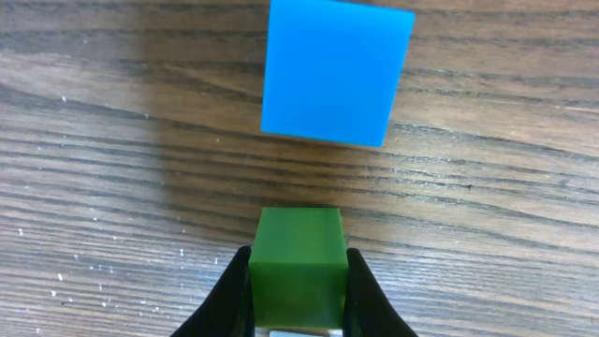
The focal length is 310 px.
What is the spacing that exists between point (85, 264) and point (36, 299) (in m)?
0.033

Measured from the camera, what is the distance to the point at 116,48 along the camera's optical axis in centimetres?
8.5

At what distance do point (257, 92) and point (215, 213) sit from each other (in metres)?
0.045

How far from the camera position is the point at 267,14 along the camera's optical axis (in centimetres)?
7.9

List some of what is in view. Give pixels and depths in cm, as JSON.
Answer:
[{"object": "green cube", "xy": [299, 252], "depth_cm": 8.4}, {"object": "blue cube", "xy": [338, 69], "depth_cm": 6.1}]

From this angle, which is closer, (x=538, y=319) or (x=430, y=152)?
(x=430, y=152)

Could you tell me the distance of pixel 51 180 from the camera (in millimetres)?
103

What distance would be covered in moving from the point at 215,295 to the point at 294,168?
0.043 meters

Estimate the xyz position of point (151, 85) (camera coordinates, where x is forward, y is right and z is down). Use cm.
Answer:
(8.9, -4.3, -2.5)

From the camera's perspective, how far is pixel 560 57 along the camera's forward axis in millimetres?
80

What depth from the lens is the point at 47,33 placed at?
0.275 feet

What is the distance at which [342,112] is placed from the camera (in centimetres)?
6.3

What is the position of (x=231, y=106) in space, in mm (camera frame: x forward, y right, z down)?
(90, -20, -19)

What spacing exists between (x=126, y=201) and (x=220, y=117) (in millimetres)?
47

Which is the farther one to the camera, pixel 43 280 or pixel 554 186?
pixel 43 280

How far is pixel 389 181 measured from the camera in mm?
98

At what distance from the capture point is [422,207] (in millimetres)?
101

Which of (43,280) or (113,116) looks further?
(43,280)
